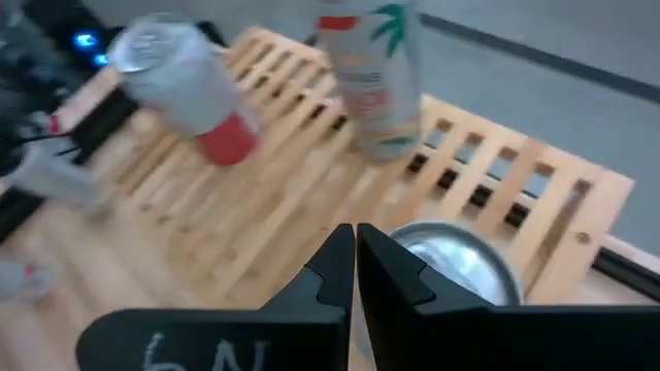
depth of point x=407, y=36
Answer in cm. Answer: Point x=407, y=36 sits about 17.7cm away.
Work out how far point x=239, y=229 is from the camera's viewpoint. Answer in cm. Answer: Roughly 28.2cm from the viewpoint.
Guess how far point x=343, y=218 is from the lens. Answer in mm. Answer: I'd estimate 264mm.
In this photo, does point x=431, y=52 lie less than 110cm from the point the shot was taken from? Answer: no
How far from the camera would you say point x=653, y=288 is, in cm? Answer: Its depth is about 32.0cm.
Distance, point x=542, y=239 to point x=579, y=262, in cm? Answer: Around 2.3cm.
